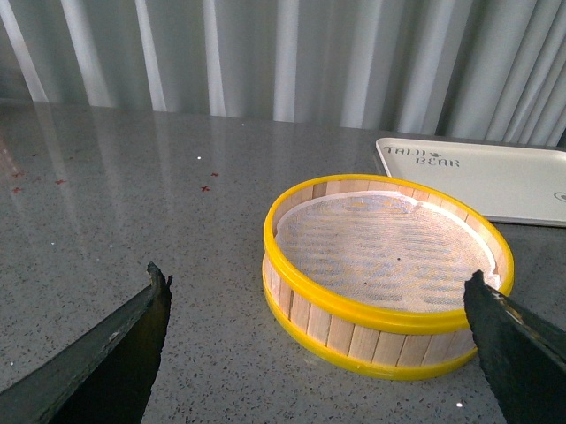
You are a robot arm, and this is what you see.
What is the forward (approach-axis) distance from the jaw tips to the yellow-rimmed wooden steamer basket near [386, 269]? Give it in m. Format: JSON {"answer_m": 0.188}
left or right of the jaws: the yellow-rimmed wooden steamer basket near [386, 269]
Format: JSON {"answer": "right"}
